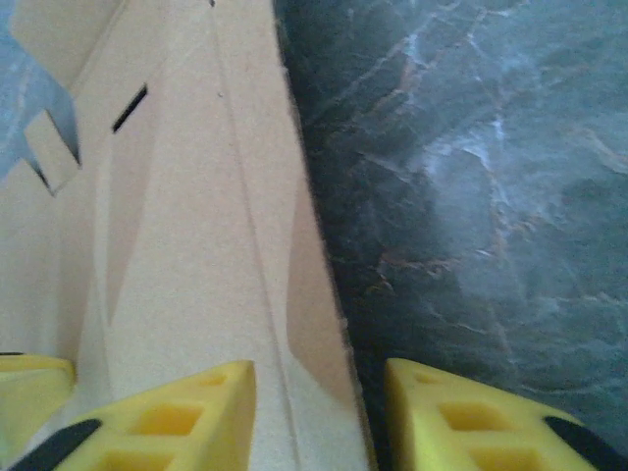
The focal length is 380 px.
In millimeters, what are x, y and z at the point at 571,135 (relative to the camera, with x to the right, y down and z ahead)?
(53, -20, 79)

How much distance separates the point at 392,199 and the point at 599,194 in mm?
45

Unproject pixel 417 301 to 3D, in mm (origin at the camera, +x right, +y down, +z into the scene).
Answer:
(26, 18, 99)

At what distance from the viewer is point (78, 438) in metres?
0.059

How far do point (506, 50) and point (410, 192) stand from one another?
0.039 m

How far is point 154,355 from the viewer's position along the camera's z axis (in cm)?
16.8

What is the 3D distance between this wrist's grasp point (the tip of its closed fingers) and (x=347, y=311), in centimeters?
2.4

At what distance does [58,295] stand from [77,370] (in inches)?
1.89

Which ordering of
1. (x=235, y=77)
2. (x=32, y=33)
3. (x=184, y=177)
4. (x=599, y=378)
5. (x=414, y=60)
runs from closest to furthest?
(x=599, y=378) < (x=414, y=60) < (x=235, y=77) < (x=184, y=177) < (x=32, y=33)

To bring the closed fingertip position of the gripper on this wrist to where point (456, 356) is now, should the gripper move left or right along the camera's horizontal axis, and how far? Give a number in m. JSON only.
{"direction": "right", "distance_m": 0.034}

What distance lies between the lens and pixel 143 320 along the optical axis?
173mm

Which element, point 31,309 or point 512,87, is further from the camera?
point 31,309

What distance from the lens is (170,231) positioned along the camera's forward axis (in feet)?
0.521

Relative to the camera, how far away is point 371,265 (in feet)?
0.351

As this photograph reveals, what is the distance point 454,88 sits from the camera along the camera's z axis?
93mm

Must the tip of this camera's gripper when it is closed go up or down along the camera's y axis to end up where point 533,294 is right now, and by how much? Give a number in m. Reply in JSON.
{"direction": "up", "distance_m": 0.021}

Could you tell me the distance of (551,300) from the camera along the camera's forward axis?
8.1 cm

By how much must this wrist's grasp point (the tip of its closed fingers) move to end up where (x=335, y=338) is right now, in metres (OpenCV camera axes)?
(0.004, -0.007, 0.010)

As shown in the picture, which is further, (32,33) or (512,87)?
(32,33)

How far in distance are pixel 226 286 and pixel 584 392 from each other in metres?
0.107

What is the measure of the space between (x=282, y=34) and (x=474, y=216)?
3.40 inches

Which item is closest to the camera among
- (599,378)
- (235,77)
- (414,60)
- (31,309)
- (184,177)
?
(599,378)

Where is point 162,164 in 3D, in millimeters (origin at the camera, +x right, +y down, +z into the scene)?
(-66, -29, 161)

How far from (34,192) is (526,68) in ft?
0.944

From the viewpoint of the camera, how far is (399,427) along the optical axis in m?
0.079

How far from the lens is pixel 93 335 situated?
0.668ft

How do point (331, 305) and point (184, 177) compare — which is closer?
point (331, 305)
